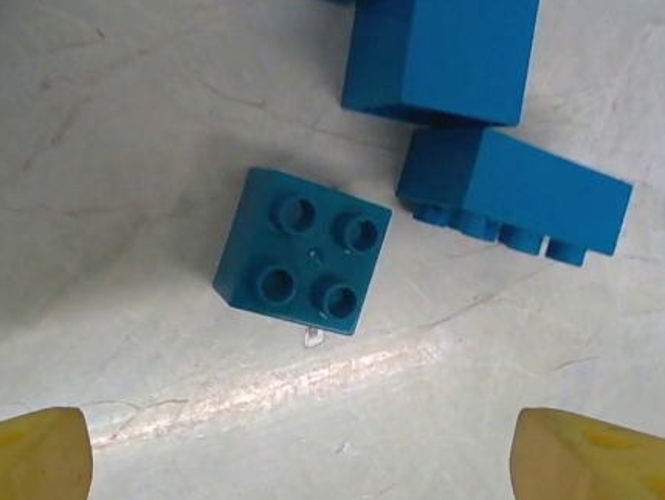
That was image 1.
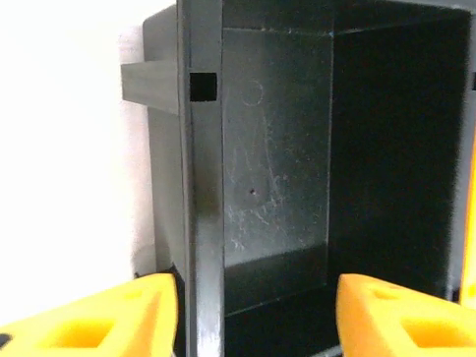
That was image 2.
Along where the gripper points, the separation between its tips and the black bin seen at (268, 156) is 10.9 centimetres.
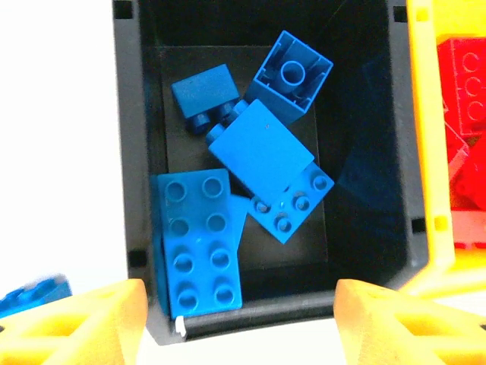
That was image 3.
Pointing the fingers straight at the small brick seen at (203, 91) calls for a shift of 1.9 centimetres to the left and 4.7 centimetres up.
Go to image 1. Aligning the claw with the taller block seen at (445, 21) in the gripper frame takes 3.1 centimetres to the right and 5.2 centimetres up.
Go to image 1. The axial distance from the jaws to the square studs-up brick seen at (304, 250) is 5.2 centimetres.
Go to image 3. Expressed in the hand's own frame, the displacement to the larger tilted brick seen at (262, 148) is 1.0 centimetres to the right, 2.6 centimetres up and 6.3 centimetres forward.
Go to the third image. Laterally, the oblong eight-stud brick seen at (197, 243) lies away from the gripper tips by 1.9 centimetres to the left.
